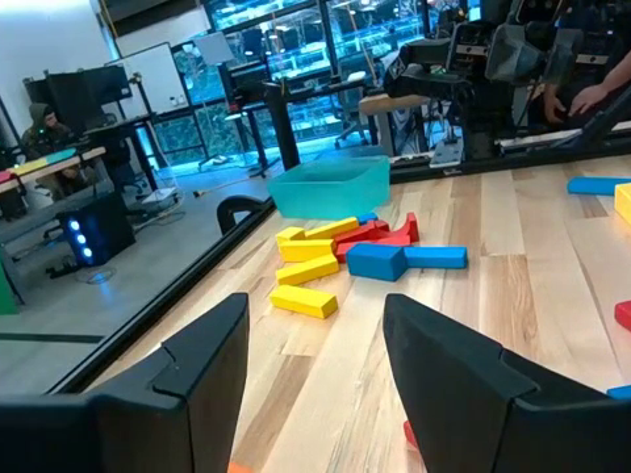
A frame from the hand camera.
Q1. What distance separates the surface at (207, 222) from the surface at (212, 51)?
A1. 153.5 cm

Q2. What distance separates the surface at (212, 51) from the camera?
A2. 374.6 cm

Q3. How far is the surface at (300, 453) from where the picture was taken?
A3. 29.0 cm

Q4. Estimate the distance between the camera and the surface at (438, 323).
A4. 8.7 cm

